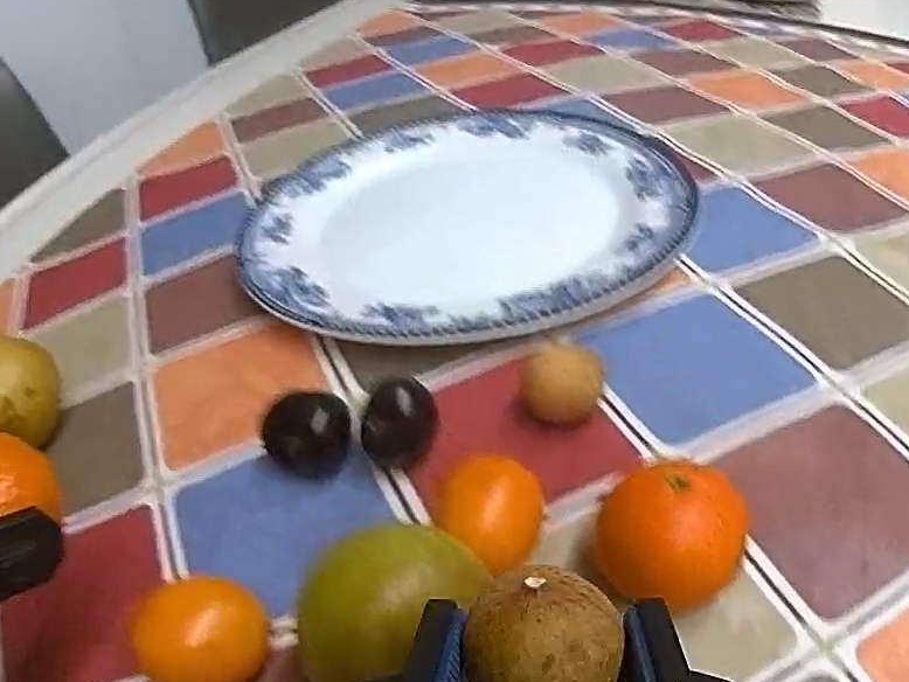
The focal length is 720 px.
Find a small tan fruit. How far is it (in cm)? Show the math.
Location: (563, 383)
Edges: (561, 340), (561, 428)
Span in the image = 428 - 340 = 88 px
Real span ≈ 2.8 cm
Depth = focal length * real span / span in the image = 720 * 2.8 / 88 = 22.9 cm
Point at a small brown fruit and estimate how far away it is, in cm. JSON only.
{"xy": [542, 648], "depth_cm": 10.5}
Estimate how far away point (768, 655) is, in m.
0.17
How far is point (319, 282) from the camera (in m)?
0.29
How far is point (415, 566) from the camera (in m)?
0.15
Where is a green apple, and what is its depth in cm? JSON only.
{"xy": [388, 611], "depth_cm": 14.3}
